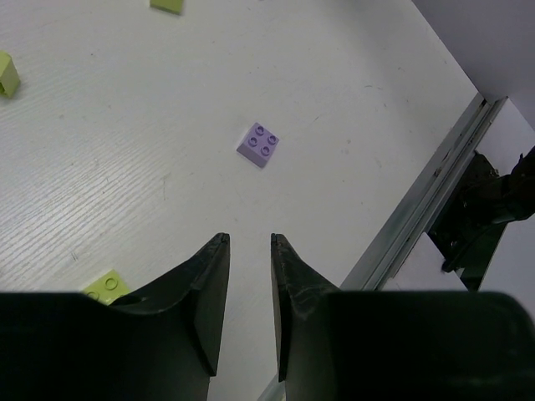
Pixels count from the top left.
The lavender lego at pixel (259, 144) is the destination. Which way should the pale yellow-green plastic brick at pixel (110, 287) be pushed: left or right? -> right
Compared to the lavender lego at pixel (259, 144), which way vertically is the pale yellow-green plastic brick at pixel (110, 287) in the image, down or up? -> down
Would the fingertips go beyond being level with the lavender lego at pixel (259, 144) if the gripper moved 10 in the way it points? Reply YES or NO. -> YES
